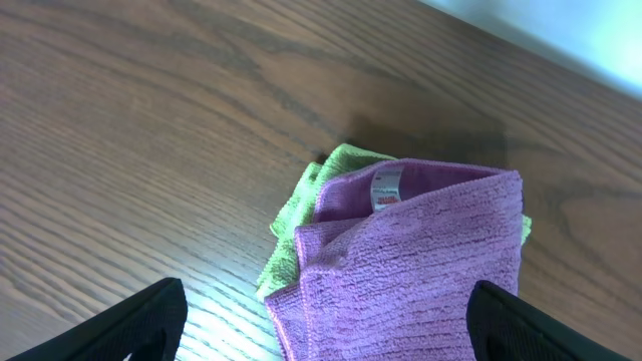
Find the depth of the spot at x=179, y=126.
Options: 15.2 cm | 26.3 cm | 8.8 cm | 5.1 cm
26.3 cm

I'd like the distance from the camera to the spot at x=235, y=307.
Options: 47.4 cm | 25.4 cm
25.4 cm

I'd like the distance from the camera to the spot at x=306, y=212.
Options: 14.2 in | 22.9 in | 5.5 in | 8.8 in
8.8 in

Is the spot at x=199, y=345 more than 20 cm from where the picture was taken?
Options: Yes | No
Yes

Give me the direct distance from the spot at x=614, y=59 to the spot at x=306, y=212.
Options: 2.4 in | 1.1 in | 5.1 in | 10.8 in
10.8 in

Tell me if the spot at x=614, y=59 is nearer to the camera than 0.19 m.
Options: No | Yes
No

